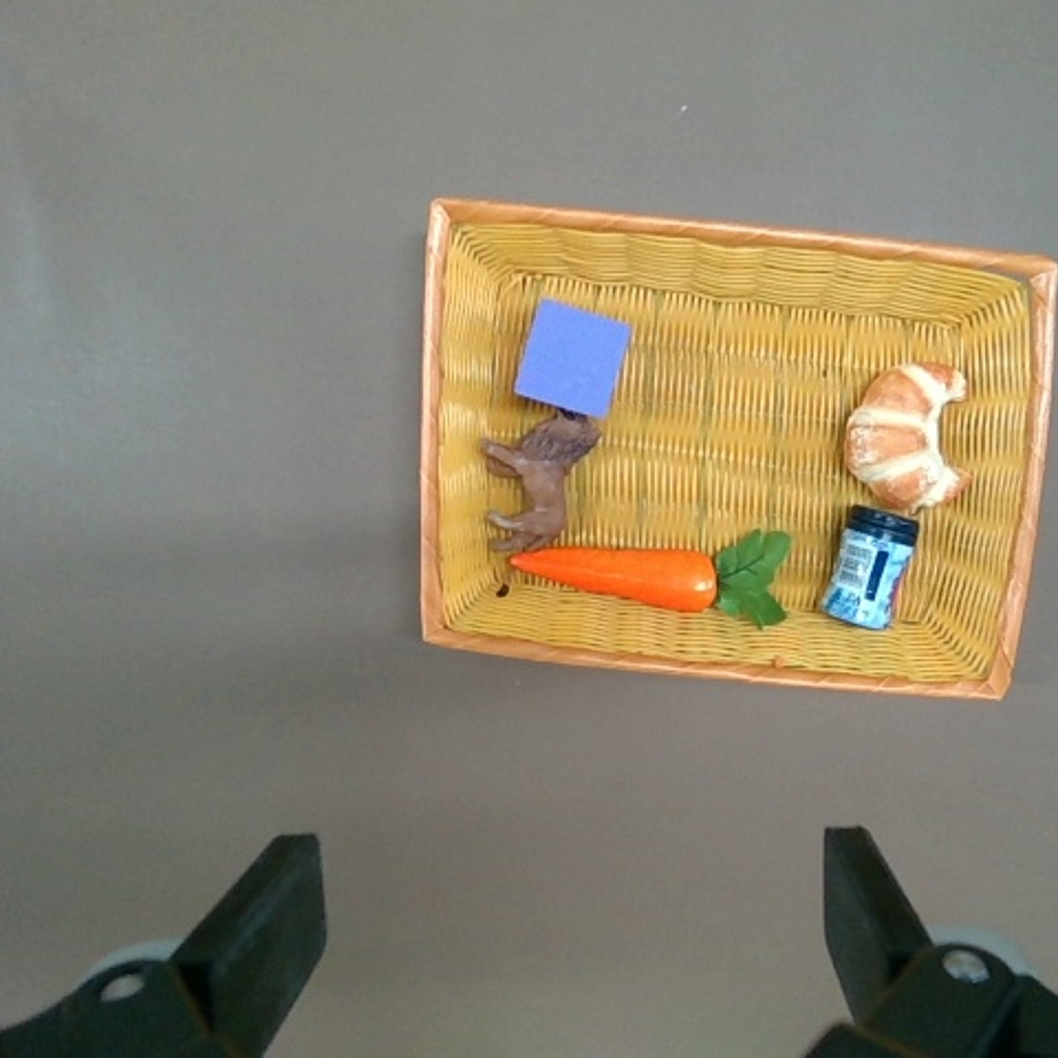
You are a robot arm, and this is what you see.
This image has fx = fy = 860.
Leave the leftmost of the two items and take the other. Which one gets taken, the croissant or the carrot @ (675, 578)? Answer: The croissant
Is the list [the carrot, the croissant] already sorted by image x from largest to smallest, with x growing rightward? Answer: No
